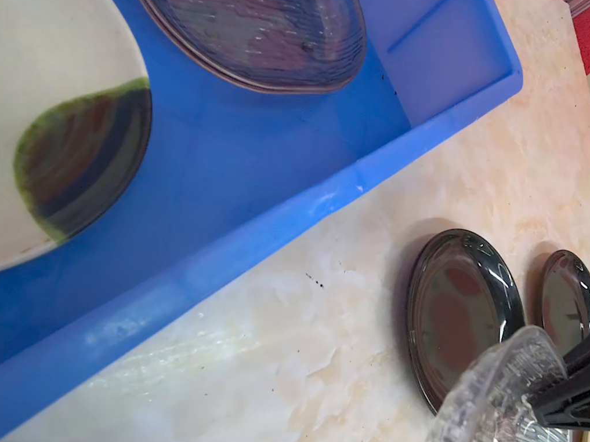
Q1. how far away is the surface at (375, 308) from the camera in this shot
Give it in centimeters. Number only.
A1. 26.1

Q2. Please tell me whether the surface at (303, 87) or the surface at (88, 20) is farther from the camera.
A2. surface at (303, 87)

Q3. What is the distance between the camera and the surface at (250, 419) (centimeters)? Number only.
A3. 20.6

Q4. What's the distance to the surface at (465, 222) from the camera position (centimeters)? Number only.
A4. 33.2

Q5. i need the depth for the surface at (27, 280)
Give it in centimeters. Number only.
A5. 18.0

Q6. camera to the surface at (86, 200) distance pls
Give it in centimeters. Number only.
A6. 18.0

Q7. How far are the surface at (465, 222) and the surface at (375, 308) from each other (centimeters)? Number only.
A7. 13.5

